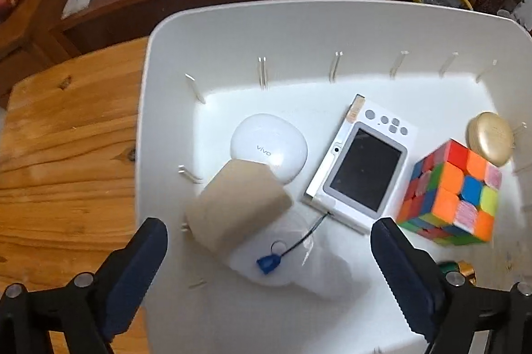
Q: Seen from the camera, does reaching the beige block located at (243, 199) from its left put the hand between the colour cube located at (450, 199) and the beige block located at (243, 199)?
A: no
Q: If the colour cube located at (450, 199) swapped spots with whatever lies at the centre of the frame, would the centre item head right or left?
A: right
